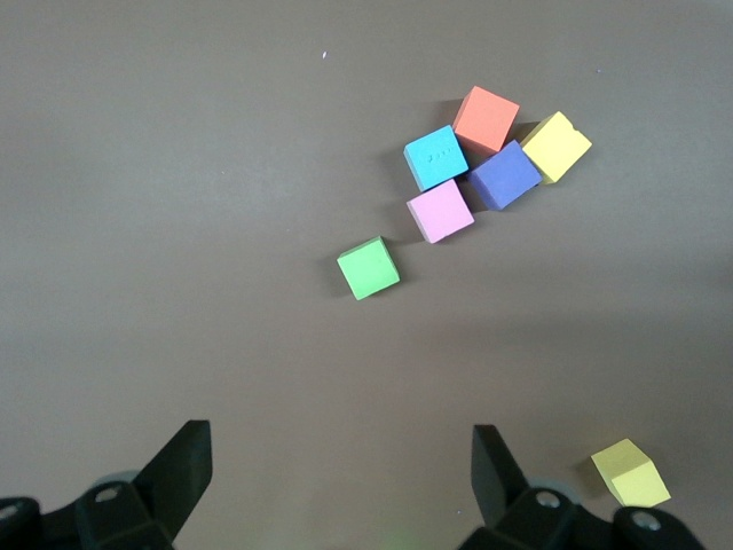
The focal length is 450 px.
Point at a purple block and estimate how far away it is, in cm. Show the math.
Pixel: (507, 174)
Edge pixels: (480, 195), (529, 159)
Apparent size = sqrt((529 - 480)**2 + (195 - 159)**2) = 61 px
Real size ~ 7.2 cm
Distance = focal length * real size / apparent size = 450 * 7.2 / 61 = 53.1 cm
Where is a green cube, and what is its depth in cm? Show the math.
Pixel: (368, 266)
Edge pixels: (346, 279), (390, 257)
Apparent size = sqrt((390 - 346)**2 + (279 - 257)**2) = 49 px
Real size ~ 6.3 cm
Distance = focal length * real size / apparent size = 450 * 6.3 / 49 = 57.9 cm
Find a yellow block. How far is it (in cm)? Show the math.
Pixel: (553, 146)
Edge pixels: (534, 129), (571, 166)
Apparent size = sqrt((571 - 534)**2 + (166 - 129)**2) = 52 px
Real size ~ 6.4 cm
Distance = focal length * real size / apparent size = 450 * 6.4 / 52 = 55.4 cm
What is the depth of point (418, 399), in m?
0.651
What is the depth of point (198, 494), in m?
0.140
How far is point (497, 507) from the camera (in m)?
0.121
